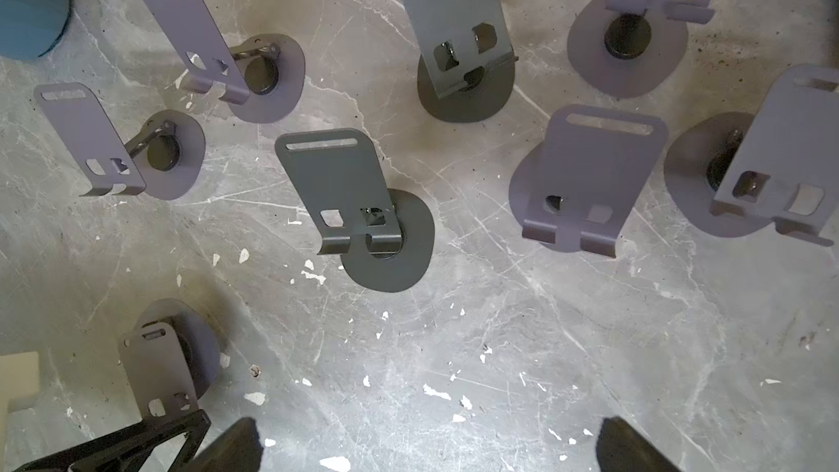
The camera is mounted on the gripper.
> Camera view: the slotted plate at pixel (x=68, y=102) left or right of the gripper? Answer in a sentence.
To line up with the slotted plate at pixel (x=68, y=102), the gripper must shift left.
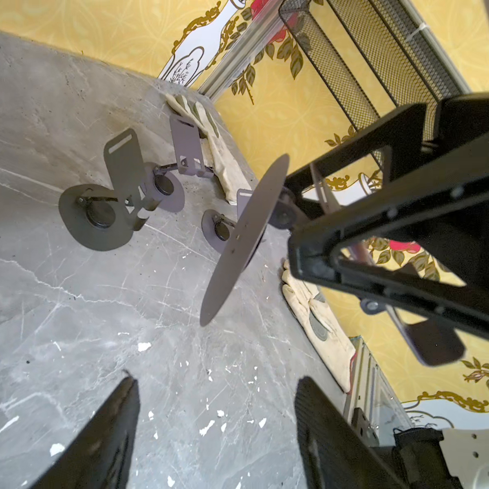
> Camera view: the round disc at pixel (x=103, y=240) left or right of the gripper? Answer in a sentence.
To line up with the round disc at pixel (x=103, y=240), the gripper must shift left.
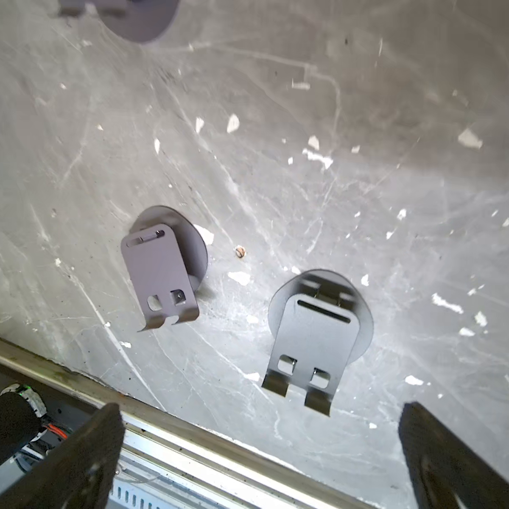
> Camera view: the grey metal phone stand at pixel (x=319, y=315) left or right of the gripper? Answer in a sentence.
To line up with the grey metal phone stand at pixel (x=319, y=315), the gripper must shift right.
